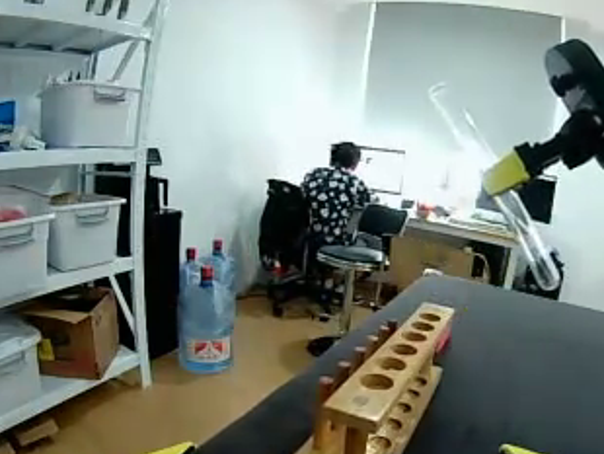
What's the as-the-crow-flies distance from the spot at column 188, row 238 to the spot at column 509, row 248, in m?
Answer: ~1.890m.
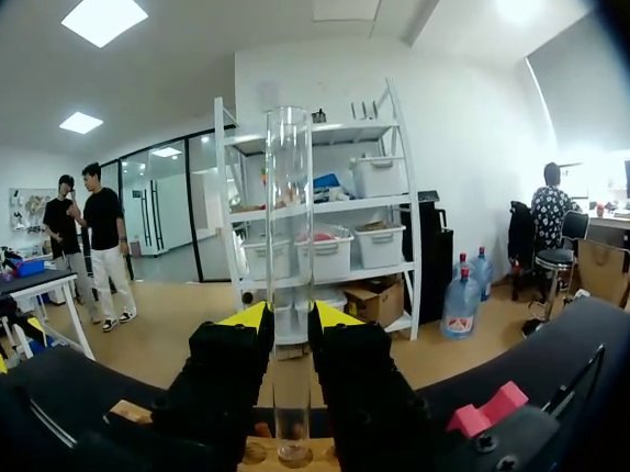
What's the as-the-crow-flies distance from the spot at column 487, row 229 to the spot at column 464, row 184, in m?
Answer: ~0.507m.
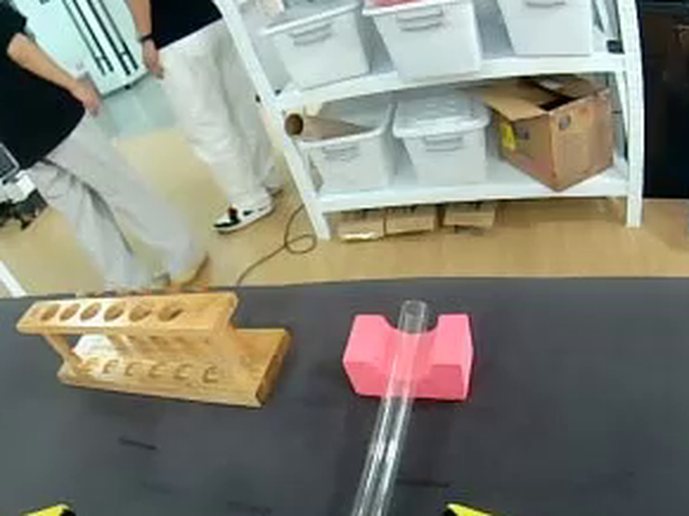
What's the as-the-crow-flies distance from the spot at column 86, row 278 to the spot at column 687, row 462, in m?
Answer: ~2.629m.
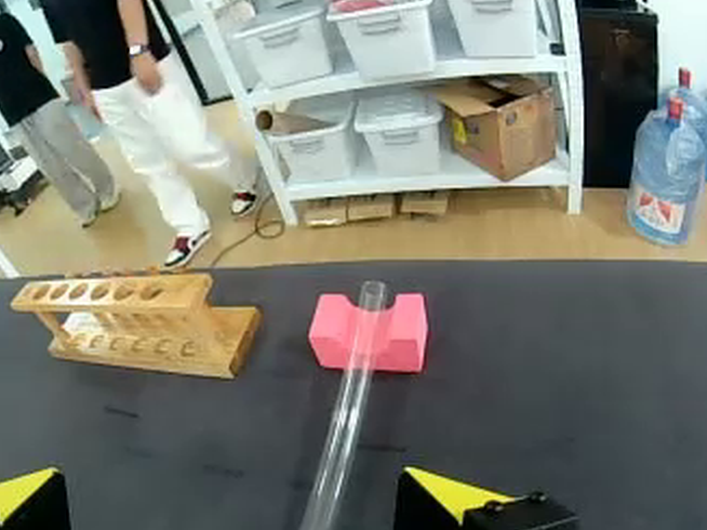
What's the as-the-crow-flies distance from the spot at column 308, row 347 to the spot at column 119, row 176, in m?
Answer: ~3.099m.
